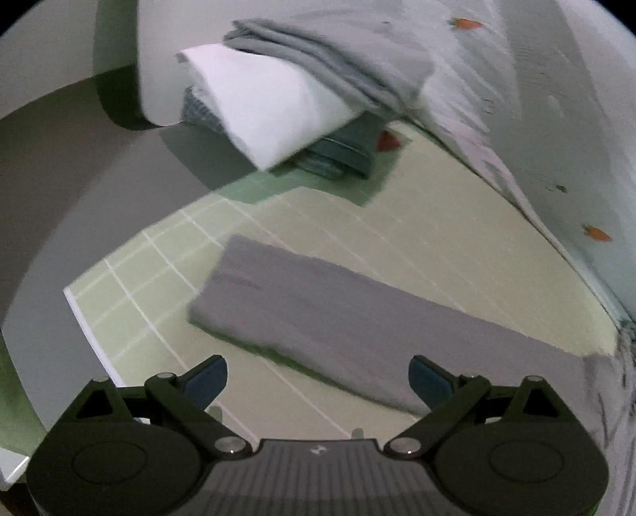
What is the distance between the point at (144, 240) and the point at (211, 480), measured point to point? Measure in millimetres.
The actual distance between the point at (144, 240) and the point at (211, 480) is close to 260 mm.

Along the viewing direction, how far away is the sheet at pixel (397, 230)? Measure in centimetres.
The range from the camera to the sheet at pixel (397, 230) is 33.7 cm.

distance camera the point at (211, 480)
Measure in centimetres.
The depth of the point at (211, 480) is 4.7 cm.

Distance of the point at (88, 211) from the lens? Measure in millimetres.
The point at (88, 211) lies at roughly 246 mm from the camera.

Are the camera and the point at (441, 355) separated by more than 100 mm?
yes

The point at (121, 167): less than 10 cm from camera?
no

